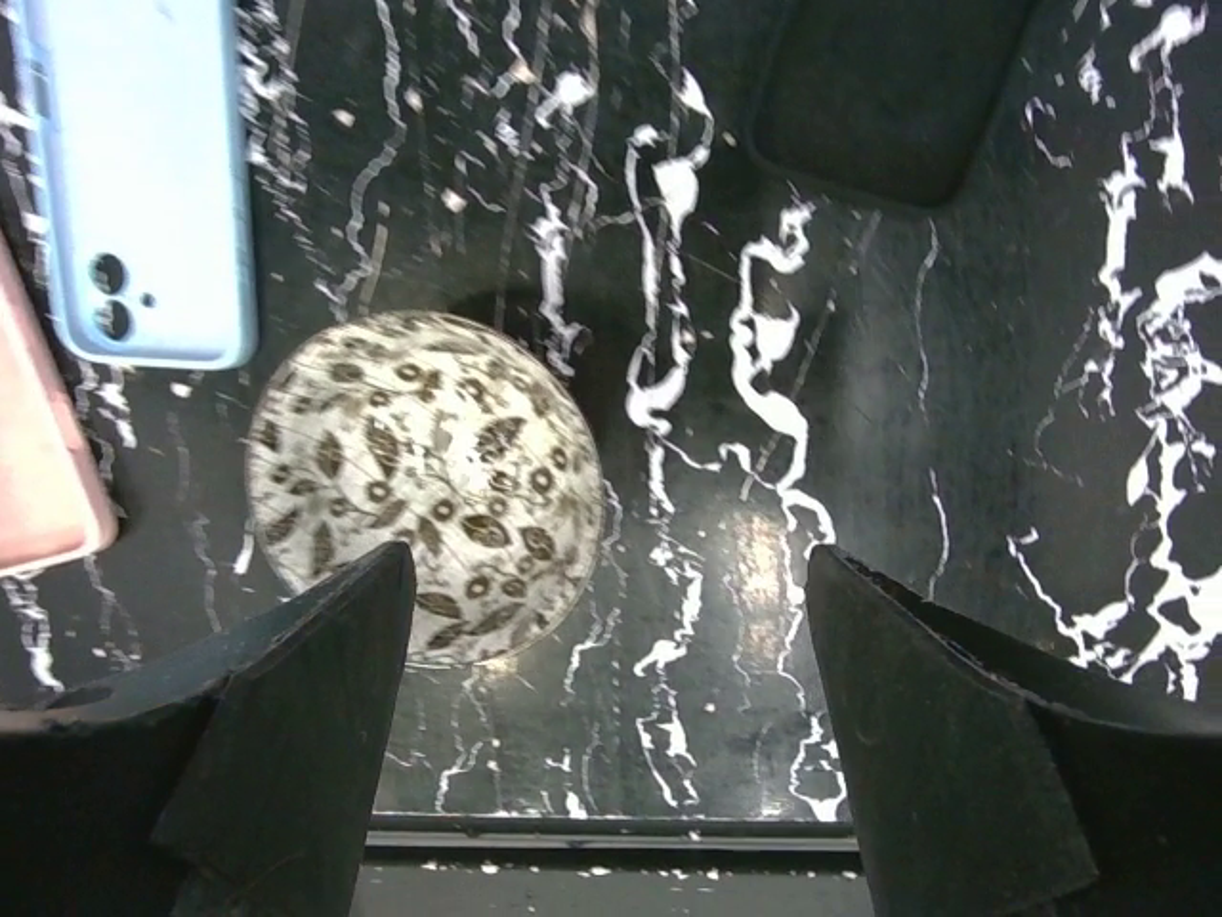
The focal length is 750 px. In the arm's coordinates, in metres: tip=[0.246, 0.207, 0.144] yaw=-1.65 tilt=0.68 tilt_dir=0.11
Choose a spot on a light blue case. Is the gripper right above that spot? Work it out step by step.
Light blue case: pixel (128, 81)
Going straight down, the gripper lands at: (669, 446)
Gap right in the picture ≈ -0.196 m
Gap up in the picture ≈ 0.135 m
Picture right, in the arm's axes = (cos(yaw), sin(yaw)) = (cos(-1.65), sin(-1.65)) = (-0.079, -0.997)
Picture up, in the arm's axes = (-sin(yaw), cos(yaw)) = (0.997, -0.079)
Move = gap right × picture right + gap up × picture up = -0.196 × (-0.079, -0.997) + 0.135 × (0.997, -0.079) = (0.150, 0.185) m
Target = tip + move = (0.246, 0.207) + (0.150, 0.185) = (0.396, 0.392) m
Length of the move = √(0.150² + 0.185²) = 0.238 m
Lined up (within 0.02 m)? 0.238 ≥ 0.02, so no
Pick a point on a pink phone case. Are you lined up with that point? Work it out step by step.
Pink phone case: pixel (58, 516)
Going straight down, the gripper lands at: (669, 446)
Gap right in the picture ≈ -0.263 m
Gap up in the picture ≈ -0.034 m
Picture right, in the arm's axes = (cos(yaw), sin(yaw)) = (cos(-1.65), sin(-1.65)) = (-0.079, -0.997)
Picture up, in the arm's axes = (-sin(yaw), cos(yaw)) = (0.997, -0.079)
Move = gap right × picture right + gap up × picture up = -0.263 × (-0.079, -0.997) + (-0.034) × (0.997, -0.079) = (-0.013, 0.265) m
Target = tip + move = (0.246, 0.207) + (-0.013, 0.265) = (0.233, 0.472) m
Length of the move = √((-0.013)² + 0.265²) = 0.265 m
Lined up (within 0.02 m)? 0.265 ≥ 0.02, so no
